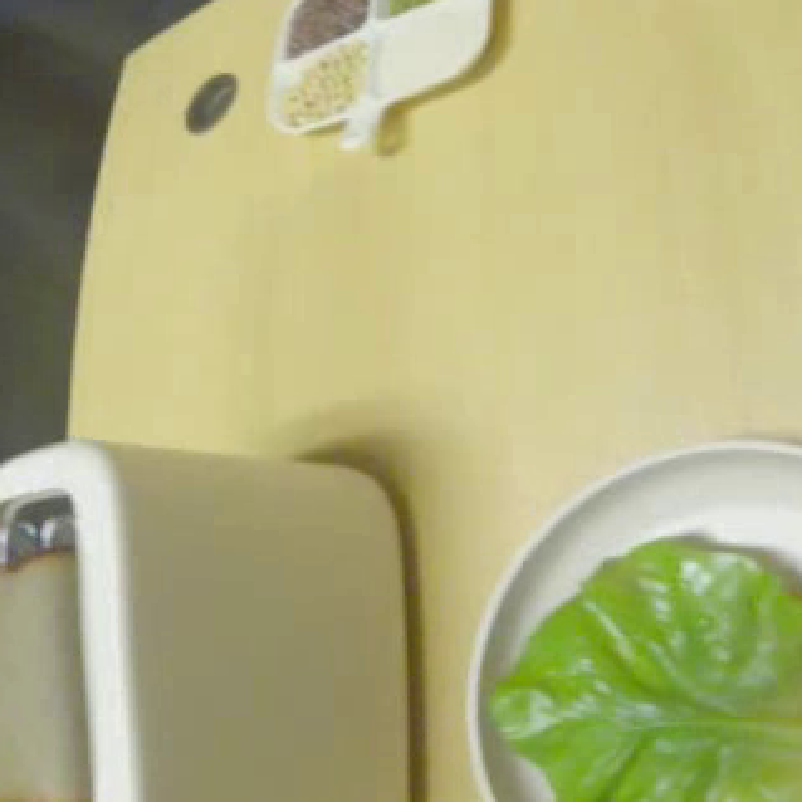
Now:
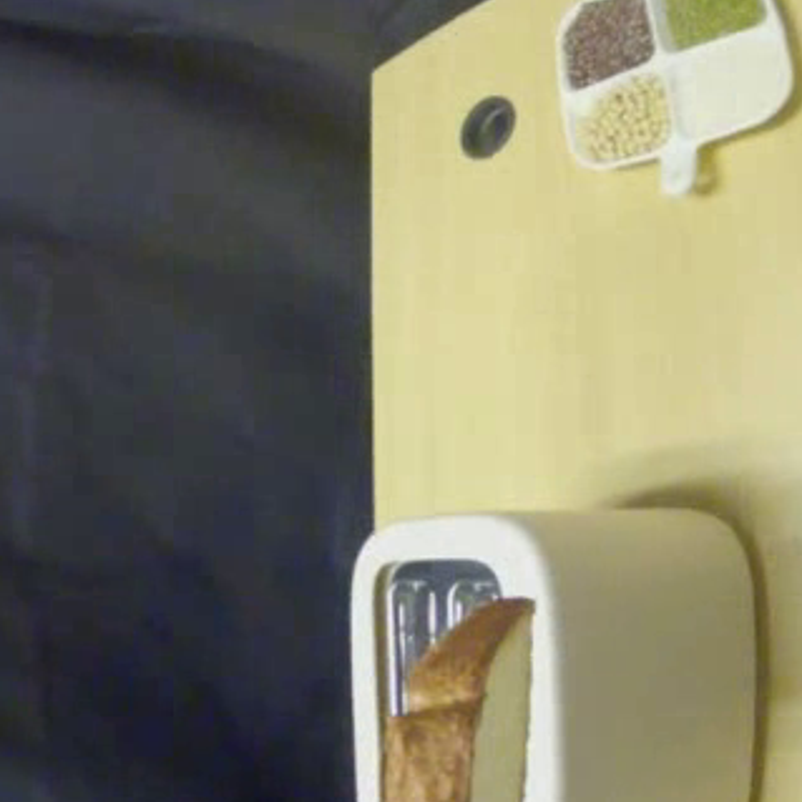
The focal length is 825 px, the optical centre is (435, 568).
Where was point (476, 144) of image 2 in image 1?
[198, 119]
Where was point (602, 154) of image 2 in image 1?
[298, 119]
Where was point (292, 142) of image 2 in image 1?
[36, 122]
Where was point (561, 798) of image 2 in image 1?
[139, 763]
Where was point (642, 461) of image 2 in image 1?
[303, 421]
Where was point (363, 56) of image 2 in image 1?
[120, 40]
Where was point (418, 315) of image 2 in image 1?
[116, 288]
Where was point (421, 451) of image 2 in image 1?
[105, 423]
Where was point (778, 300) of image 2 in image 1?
[443, 254]
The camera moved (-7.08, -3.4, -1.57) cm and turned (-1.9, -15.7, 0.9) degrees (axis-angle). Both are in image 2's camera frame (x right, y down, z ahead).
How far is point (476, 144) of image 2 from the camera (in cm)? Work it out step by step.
Match in image 1: (198, 119)
Lens distortion: too large to triangulate
Estimated depth ≈ 53.5 cm
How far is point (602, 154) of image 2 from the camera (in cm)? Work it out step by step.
Match in image 1: (298, 119)
Lens distortion: too large to triangulate
Estimated depth ≈ 42.7 cm
